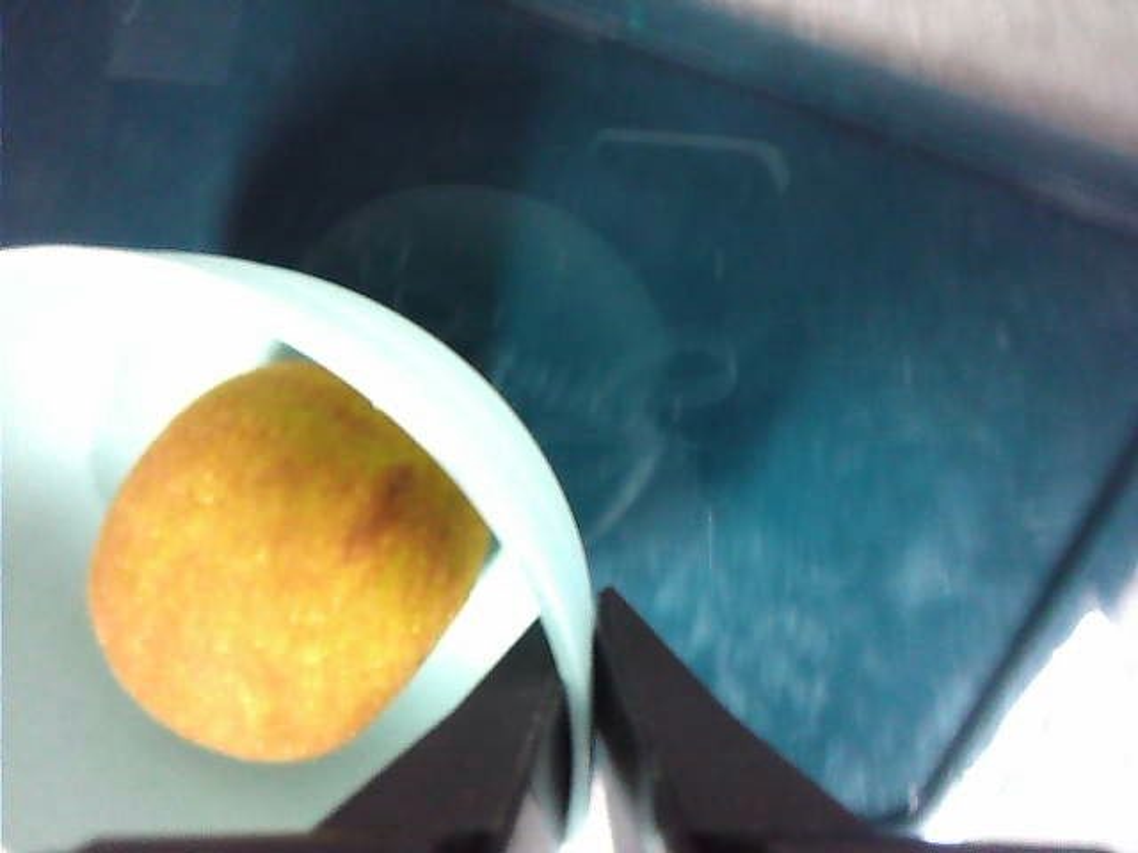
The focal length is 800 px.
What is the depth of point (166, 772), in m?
0.14
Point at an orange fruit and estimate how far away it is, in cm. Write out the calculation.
Pixel: (290, 555)
Opposite edges: (142, 457), (404, 682)
Apparent span = √((404 - 142)² + (682 - 457)²) = 345 px
Real span ≈ 5.4 cm
Depth = focal length · real span / apparent span = 800 · 5.4 / 345 = 12.5 cm
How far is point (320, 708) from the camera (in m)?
0.12
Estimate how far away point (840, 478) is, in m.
0.17
